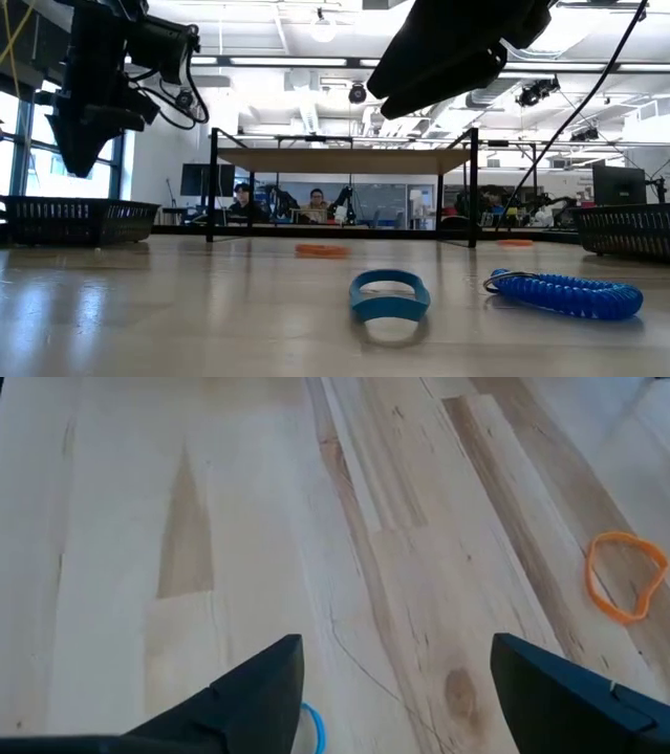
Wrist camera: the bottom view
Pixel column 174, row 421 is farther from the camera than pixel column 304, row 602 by 6.9 cm.
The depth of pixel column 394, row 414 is 30.8 cm.
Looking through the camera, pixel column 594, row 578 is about 23.9 cm away.
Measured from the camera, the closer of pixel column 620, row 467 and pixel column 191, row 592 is pixel column 191, row 592.
